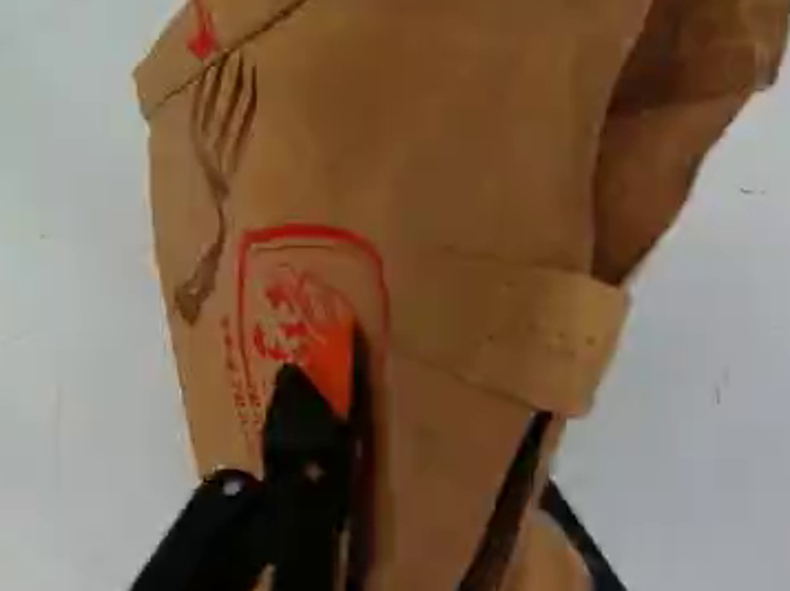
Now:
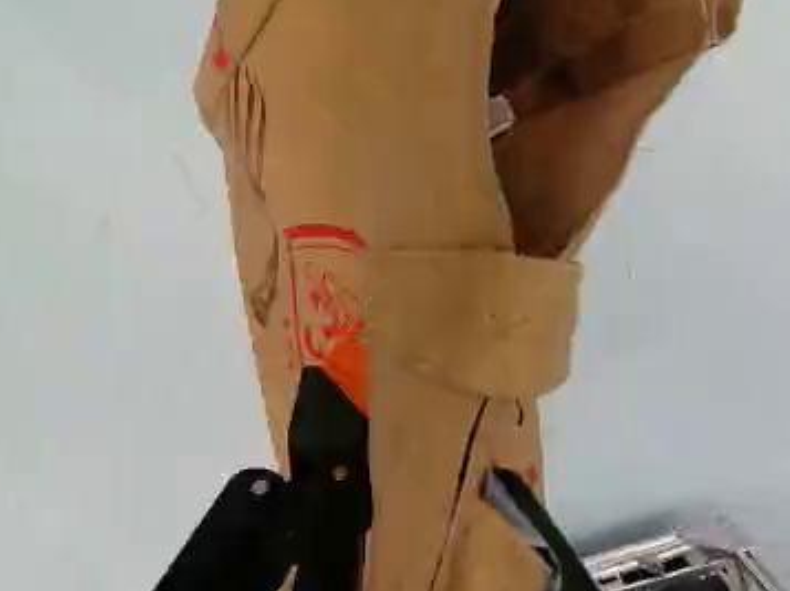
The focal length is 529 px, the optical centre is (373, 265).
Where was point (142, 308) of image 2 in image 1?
out of view
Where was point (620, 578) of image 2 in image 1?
out of view
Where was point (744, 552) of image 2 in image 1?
out of view
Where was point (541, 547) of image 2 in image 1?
on the gripper
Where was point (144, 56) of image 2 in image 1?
out of view
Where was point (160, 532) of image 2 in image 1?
out of view
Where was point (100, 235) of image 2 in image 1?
out of view
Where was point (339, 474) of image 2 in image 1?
on the gripper
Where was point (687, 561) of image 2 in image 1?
out of view
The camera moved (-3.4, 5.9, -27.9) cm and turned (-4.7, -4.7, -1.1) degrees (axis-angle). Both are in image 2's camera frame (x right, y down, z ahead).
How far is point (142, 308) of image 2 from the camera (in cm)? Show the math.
In image 1: out of view, so can't triangulate
Depth ≈ 69.7 cm
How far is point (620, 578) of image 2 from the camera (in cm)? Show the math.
In image 1: out of view, so can't triangulate
Depth ≈ 65.2 cm
